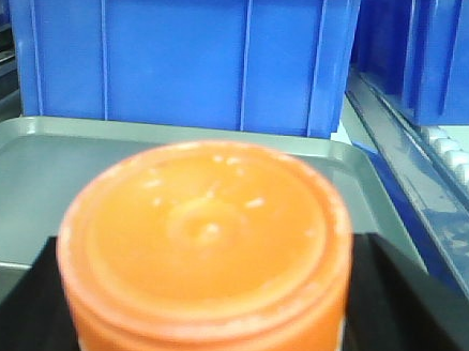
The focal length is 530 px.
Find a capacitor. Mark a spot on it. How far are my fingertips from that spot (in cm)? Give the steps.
Where the fingertips would meet: pixel (206, 257), depth ≈ 12.0 cm
Capacitor: pixel (205, 261), depth ≈ 7.7 cm
Ahead = object depth − fingertip depth = 7.7 − 12.0 = -4.3 cm
Right of the fingertips ≈ 0.0 cm
Down from the fingertips ≈ -1.0 cm
Total distance = √(ahead² + right² + down²) = √((-4.3)² + 0.0² + (-1.0)²) = 4.4 cm
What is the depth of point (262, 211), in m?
0.086
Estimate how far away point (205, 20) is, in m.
0.506
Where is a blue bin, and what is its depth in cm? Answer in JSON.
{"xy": [186, 48], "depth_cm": 51.9}
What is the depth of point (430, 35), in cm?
62.9
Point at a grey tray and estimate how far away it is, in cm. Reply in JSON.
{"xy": [14, 185], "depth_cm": 43.3}
